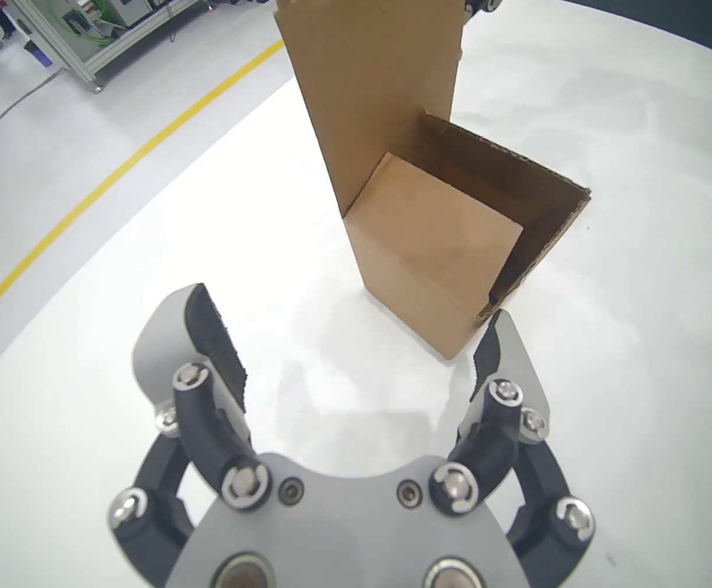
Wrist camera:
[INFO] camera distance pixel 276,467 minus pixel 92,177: -142 cm.
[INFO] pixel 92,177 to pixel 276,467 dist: 218 cm.
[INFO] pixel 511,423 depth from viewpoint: 7 cm.
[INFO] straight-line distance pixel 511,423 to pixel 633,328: 16 cm.
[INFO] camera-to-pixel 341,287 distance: 21 cm.
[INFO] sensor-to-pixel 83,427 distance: 20 cm.
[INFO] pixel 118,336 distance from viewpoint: 23 cm.
